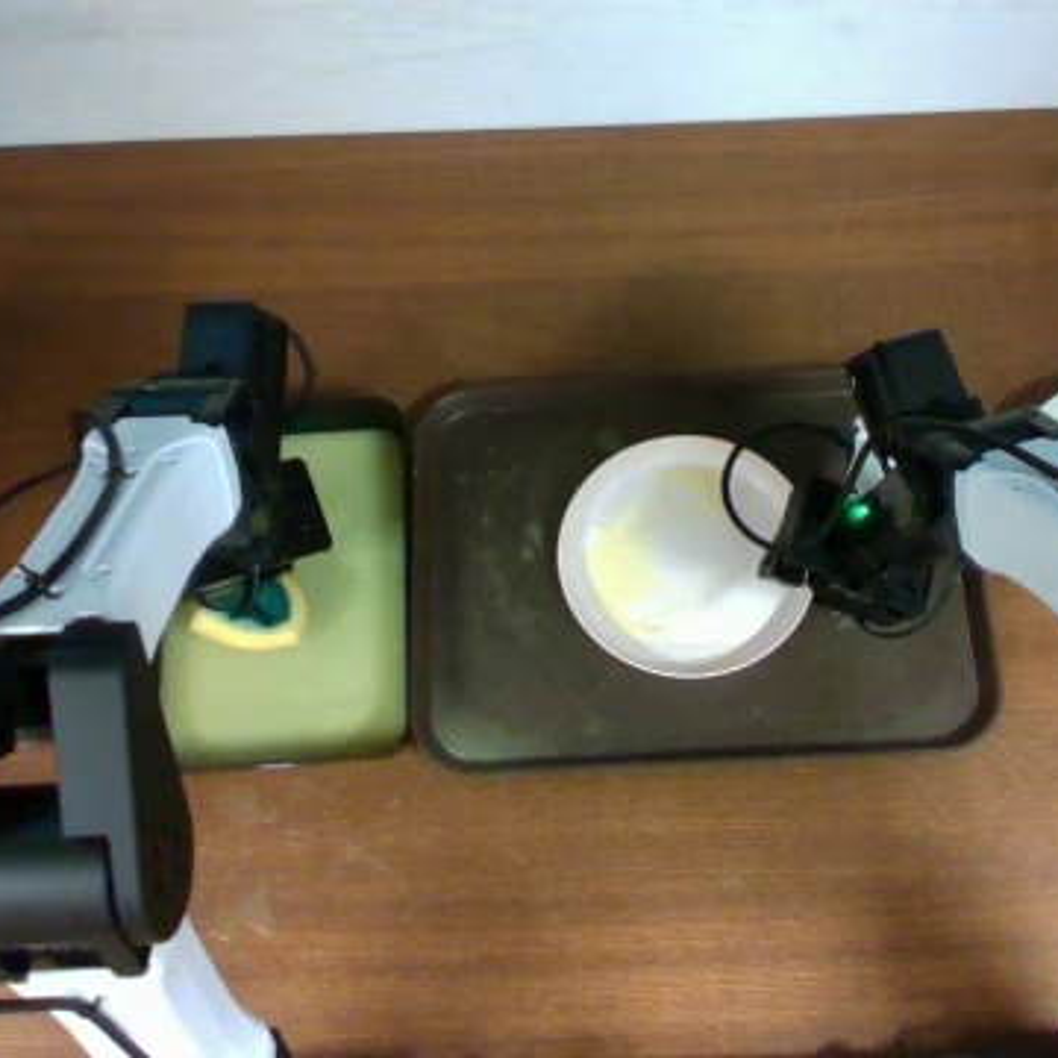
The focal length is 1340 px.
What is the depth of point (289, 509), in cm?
84.5
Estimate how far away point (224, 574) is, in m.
0.824
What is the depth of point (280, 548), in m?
0.837
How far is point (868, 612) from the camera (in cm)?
86.9
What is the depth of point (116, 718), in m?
0.474
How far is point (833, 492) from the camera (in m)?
0.861
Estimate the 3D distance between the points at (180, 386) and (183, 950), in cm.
27.2
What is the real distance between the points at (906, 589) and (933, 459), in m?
0.185
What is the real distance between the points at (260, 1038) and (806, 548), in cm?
41.9
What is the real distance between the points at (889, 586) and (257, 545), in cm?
38.8
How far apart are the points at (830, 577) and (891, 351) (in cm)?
15.5
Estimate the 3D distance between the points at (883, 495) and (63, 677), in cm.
50.0
